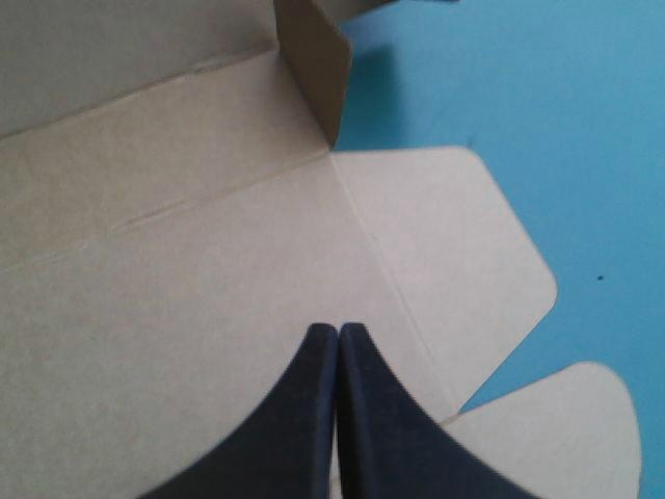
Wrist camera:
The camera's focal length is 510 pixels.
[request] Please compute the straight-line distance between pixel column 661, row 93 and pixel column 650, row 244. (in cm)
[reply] It comes to 13.8 centimeters.
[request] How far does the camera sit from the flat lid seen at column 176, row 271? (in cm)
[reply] Depth: 32.2 centimeters.
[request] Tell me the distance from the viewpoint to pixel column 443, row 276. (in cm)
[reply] That's 33.2 centimeters.
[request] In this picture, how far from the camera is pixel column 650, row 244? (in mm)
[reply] Around 350 millimeters.
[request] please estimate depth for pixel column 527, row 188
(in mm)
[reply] I'd estimate 364 millimeters.
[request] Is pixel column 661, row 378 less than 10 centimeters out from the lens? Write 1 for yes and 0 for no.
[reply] 0
